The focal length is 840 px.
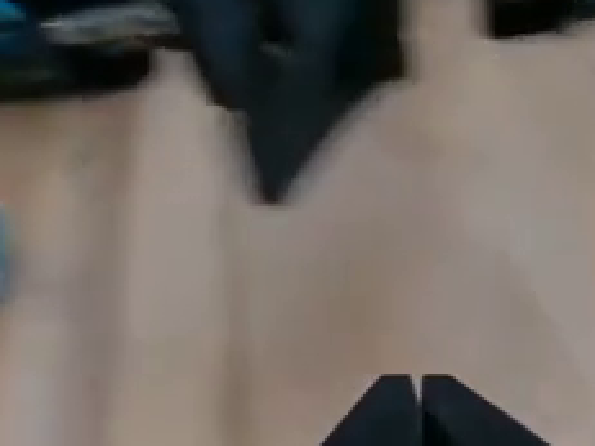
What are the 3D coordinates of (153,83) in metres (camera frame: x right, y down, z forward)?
(-0.078, -0.076, 0.468)

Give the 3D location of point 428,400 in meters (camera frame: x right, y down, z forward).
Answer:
(0.015, 0.021, 0.095)

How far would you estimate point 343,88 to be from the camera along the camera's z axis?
25.3cm

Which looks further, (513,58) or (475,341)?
(513,58)

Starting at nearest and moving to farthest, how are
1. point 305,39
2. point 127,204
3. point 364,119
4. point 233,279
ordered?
1. point 305,39
2. point 233,279
3. point 127,204
4. point 364,119

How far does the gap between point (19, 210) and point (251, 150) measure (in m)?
0.20

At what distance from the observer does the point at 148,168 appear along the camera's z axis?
0.41 m

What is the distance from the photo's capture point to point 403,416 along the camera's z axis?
8.9 centimetres

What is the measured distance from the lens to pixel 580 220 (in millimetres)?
344

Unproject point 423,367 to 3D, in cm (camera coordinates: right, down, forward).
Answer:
(4.5, 5.2, 29.4)

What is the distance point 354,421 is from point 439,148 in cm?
31.6

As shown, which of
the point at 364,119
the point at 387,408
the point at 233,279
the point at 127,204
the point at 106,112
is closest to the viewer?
the point at 387,408

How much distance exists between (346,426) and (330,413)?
0.20 m

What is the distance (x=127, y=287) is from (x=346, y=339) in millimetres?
96

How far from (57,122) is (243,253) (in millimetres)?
158

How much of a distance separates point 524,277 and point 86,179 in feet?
0.69

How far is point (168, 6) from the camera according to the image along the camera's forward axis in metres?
0.26

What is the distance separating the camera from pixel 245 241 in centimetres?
35.9

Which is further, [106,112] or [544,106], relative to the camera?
[106,112]

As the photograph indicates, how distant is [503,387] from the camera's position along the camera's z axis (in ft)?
0.93

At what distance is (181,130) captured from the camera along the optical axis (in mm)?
430

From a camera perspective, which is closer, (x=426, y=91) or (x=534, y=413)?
(x=534, y=413)

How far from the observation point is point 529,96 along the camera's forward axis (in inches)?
16.41
